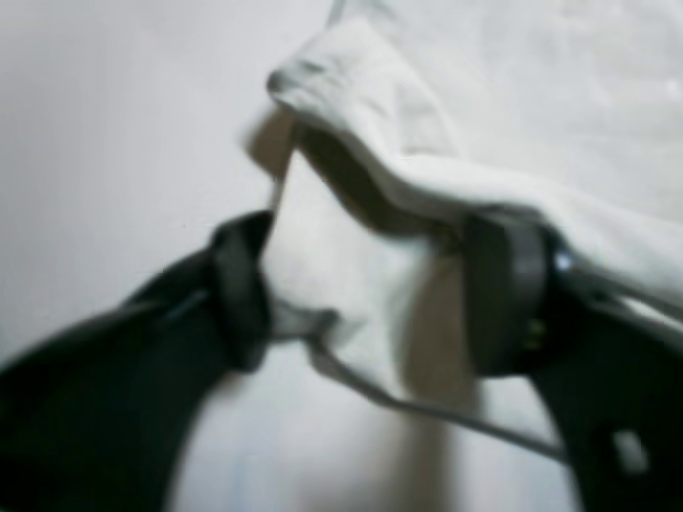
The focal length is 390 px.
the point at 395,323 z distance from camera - 11 cm
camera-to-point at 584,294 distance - 7 cm
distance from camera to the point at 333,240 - 11 cm
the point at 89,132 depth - 14 cm
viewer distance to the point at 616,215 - 11 cm
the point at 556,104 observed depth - 13 cm
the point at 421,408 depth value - 13 cm
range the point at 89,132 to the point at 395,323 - 12 cm
